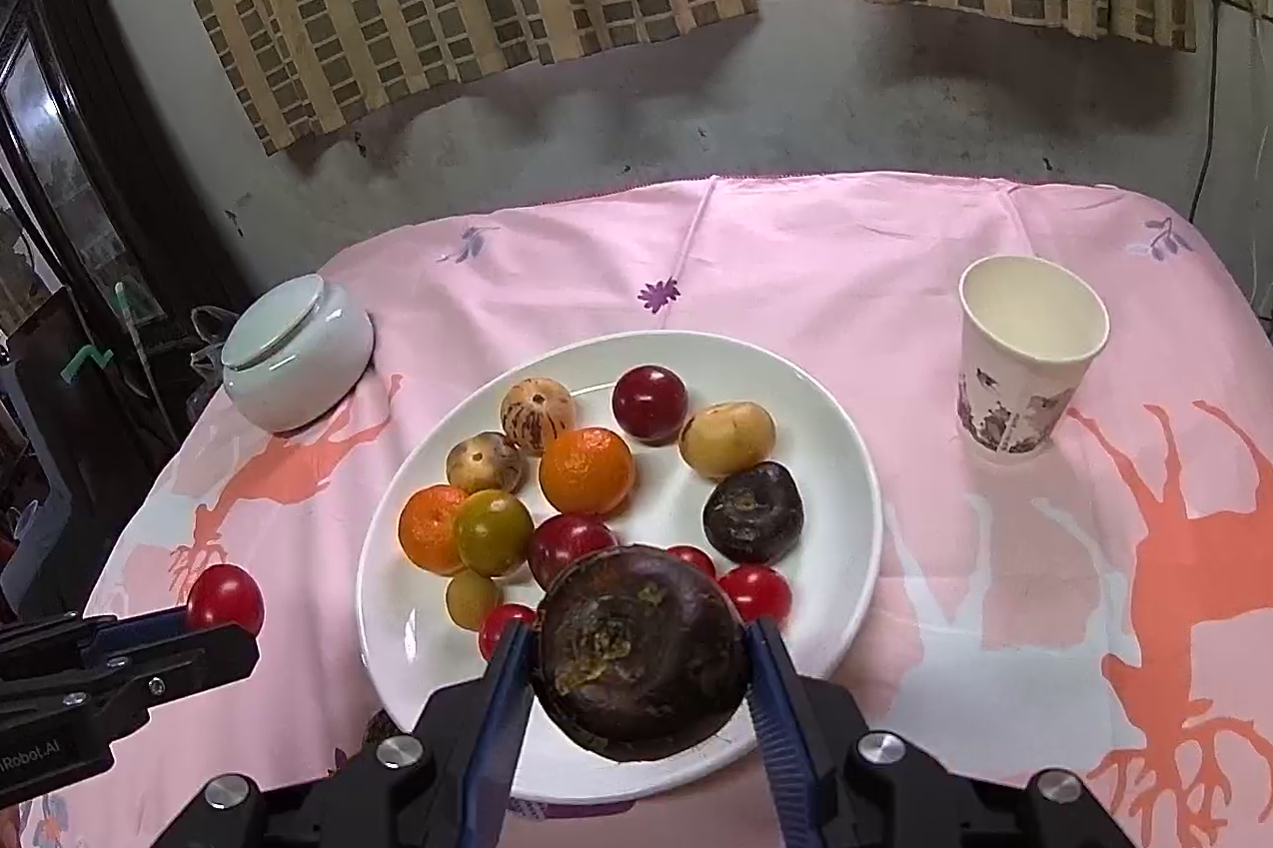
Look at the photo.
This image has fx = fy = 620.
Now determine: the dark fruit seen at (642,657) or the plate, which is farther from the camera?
plate
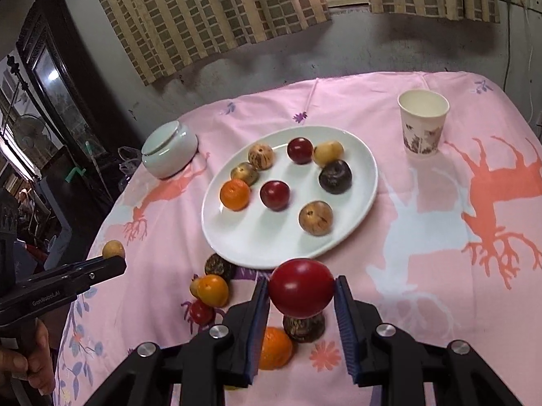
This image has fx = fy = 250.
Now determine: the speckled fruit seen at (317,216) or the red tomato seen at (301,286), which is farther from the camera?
speckled fruit
